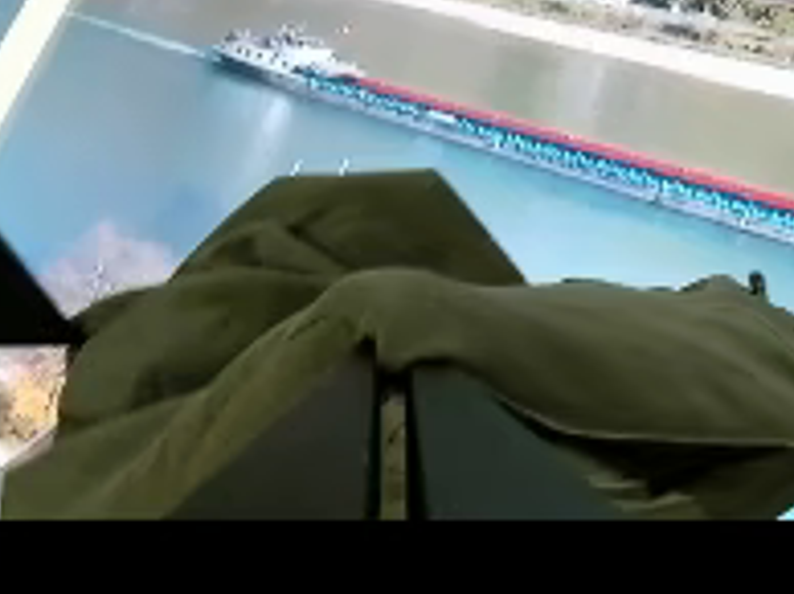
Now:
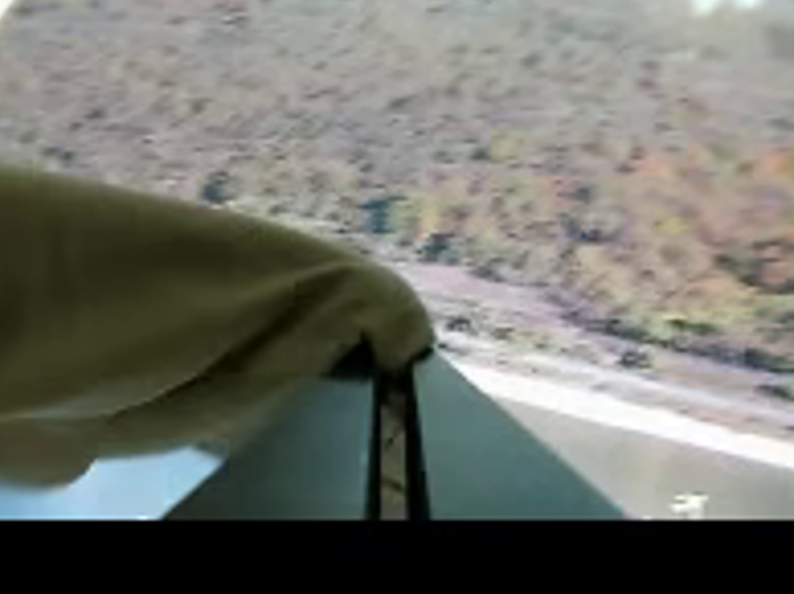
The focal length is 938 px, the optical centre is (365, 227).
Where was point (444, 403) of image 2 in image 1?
on the gripper
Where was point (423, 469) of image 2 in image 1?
on the gripper
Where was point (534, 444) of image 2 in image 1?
on the gripper
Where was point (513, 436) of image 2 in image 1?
on the gripper
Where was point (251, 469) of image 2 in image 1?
on the gripper
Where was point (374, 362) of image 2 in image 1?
on the gripper
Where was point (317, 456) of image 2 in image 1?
on the gripper
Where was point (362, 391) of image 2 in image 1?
on the gripper
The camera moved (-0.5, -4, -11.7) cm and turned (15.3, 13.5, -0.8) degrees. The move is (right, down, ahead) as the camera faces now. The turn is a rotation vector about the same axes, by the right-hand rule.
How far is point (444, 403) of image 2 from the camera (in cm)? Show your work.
In image 1: it moves with the camera, so can't triangulate
Depth ≈ 13.5 cm
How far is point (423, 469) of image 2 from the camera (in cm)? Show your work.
In image 1: it moves with the camera, so can't triangulate
Depth ≈ 13.0 cm
